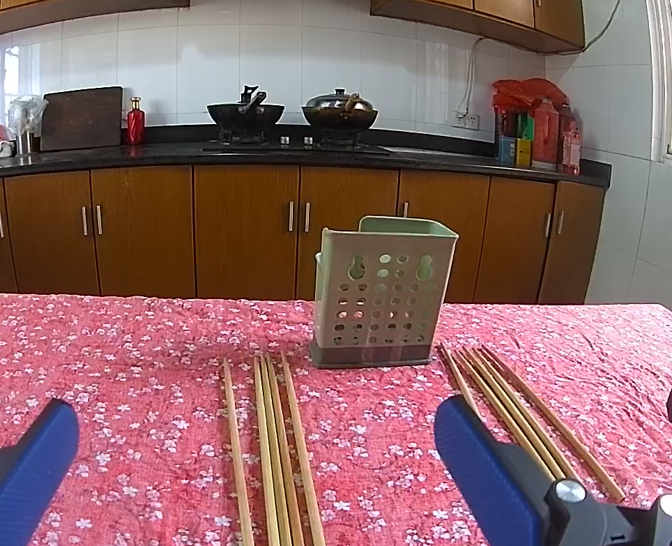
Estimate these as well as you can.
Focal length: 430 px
> Okay, the perforated plastic holder at (383, 292) versus the point at (222, 508): which one's closer to the camera?
It's the point at (222, 508).
> Report the depth value at the point at (284, 132).
Maybe 182.8 cm.
> How much farther from the viewer is the point at (81, 72) than the point at (302, 317)?
That's about 111.3 cm.
> So how far is the perforated plastic holder at (383, 292) from the bench at (94, 388)?
Somewhere around 29.2 cm.
